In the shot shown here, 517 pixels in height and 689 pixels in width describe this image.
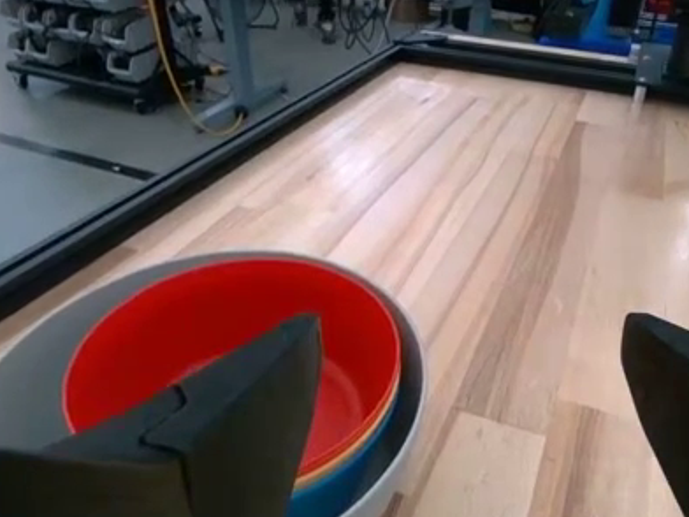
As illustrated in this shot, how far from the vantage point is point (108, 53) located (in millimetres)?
2997

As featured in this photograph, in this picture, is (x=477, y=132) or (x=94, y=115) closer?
(x=477, y=132)

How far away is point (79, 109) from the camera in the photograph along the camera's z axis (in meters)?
3.028

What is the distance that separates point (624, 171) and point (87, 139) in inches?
106.04

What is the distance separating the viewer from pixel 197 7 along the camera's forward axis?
3.530m

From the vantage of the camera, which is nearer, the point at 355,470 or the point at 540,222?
the point at 355,470

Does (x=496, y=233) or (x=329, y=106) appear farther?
(x=329, y=106)

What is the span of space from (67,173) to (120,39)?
834 millimetres

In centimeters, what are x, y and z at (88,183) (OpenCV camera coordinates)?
(-99.2, -29.7, 238.7)

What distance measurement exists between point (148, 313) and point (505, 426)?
16.6 centimetres

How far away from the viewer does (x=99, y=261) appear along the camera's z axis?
15.00 inches

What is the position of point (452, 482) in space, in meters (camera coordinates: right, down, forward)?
(0.045, 0.093, 0.235)

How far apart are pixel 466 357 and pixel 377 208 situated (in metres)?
0.162

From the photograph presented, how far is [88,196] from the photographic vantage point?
2307mm

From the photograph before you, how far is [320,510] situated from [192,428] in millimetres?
129

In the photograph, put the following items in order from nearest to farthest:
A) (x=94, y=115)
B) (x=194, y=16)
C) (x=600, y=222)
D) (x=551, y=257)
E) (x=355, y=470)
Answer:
(x=355, y=470)
(x=551, y=257)
(x=600, y=222)
(x=94, y=115)
(x=194, y=16)

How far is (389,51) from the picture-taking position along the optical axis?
0.733 metres

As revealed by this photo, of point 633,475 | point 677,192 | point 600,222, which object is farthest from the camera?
point 677,192

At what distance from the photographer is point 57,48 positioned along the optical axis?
3185 mm

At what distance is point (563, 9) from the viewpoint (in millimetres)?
2606

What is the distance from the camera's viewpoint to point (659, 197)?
431mm

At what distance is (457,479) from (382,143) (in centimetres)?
35.1

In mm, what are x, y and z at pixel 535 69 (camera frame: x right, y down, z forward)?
(243, -241, 691)
